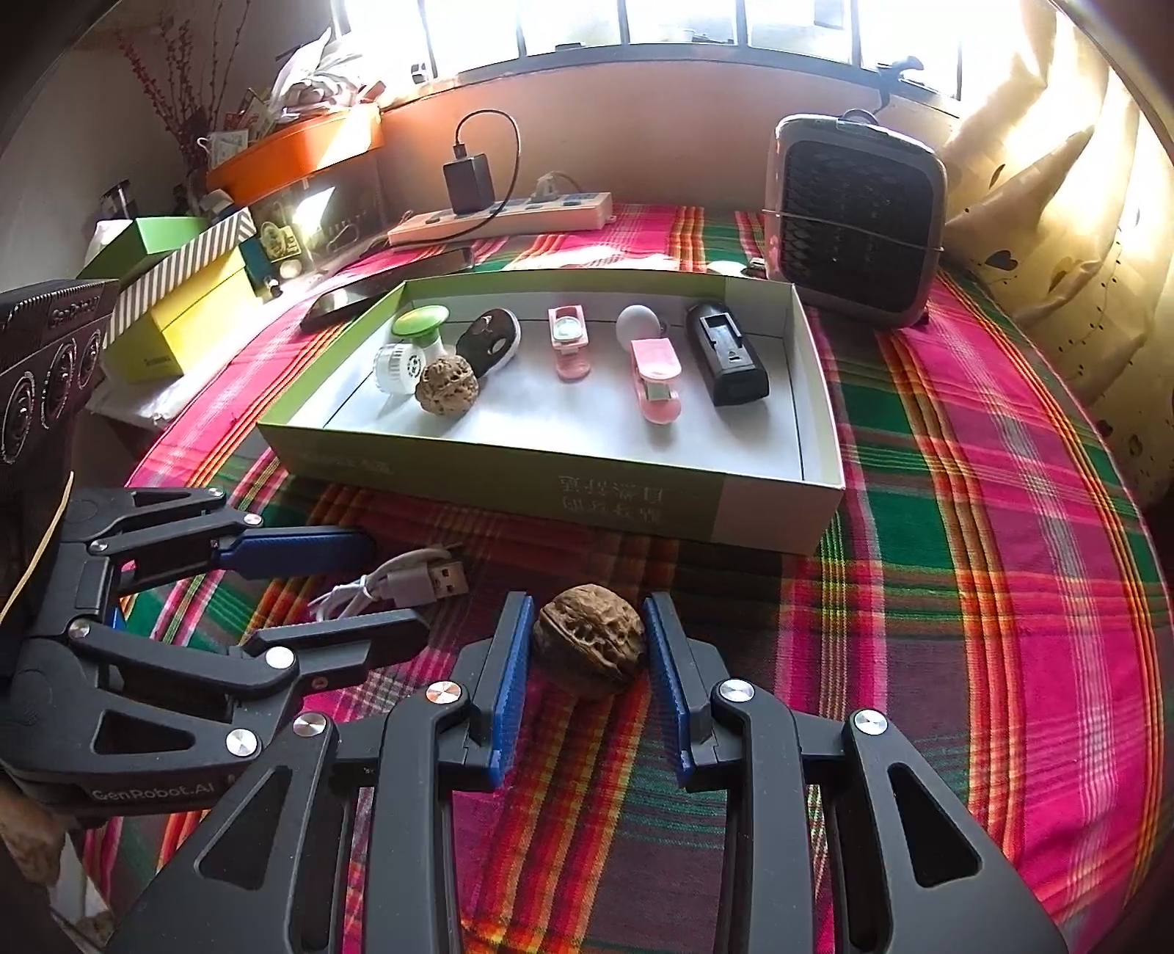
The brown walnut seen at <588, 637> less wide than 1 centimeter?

nope

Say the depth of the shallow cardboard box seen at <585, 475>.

13.8 centimeters or so.

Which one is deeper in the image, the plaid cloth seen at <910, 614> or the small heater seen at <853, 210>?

That's the small heater.

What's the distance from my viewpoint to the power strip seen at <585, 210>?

Depth: 37.6 centimeters.

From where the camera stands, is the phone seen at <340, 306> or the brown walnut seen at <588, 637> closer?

That's the brown walnut.

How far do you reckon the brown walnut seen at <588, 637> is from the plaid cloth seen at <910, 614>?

Best guess: 11.2 centimeters.

